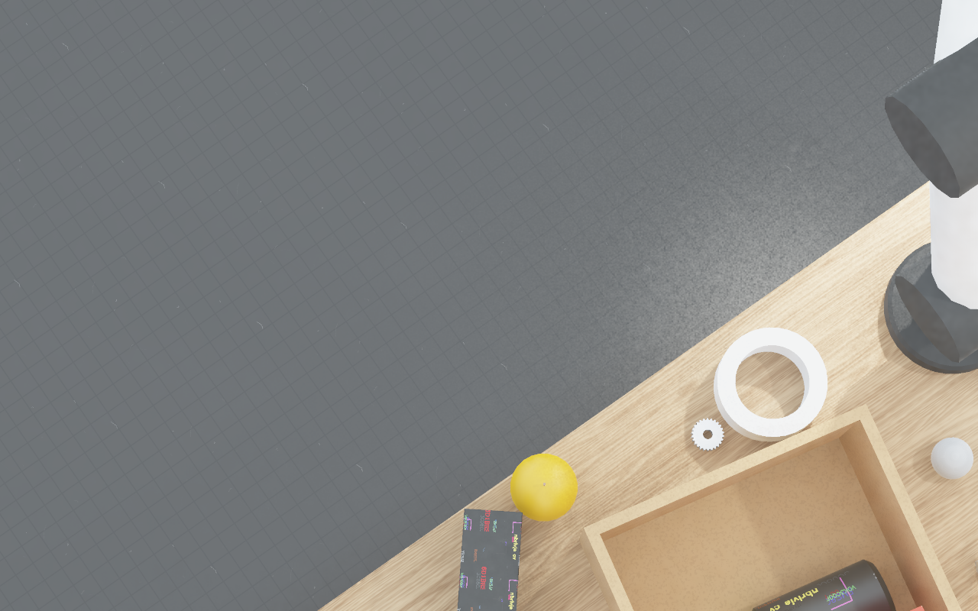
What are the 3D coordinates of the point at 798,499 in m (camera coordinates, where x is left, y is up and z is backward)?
(-0.318, -0.200, -2.732)

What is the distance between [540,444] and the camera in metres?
3.44

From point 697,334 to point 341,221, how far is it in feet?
1.60

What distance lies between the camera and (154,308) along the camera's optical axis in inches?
136.54

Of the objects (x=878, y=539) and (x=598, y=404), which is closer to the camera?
(x=878, y=539)

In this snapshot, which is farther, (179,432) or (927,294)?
(179,432)

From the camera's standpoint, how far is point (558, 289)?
346.9 centimetres

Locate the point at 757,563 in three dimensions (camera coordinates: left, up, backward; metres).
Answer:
(-0.275, -0.264, -2.722)

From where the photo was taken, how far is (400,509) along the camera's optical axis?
3.42 m

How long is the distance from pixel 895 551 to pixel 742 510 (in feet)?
0.53

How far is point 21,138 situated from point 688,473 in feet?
3.90

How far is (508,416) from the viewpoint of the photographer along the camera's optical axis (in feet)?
11.30

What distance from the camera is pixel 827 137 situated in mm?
3498

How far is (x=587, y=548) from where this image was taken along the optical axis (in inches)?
104.45

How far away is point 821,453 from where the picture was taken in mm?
2740

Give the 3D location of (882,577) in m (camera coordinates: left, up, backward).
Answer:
(-0.403, -0.278, -2.719)

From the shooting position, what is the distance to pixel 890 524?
2659 mm

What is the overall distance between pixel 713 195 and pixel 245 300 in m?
0.63

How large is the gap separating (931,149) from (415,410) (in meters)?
1.33

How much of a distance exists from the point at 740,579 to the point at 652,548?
95mm
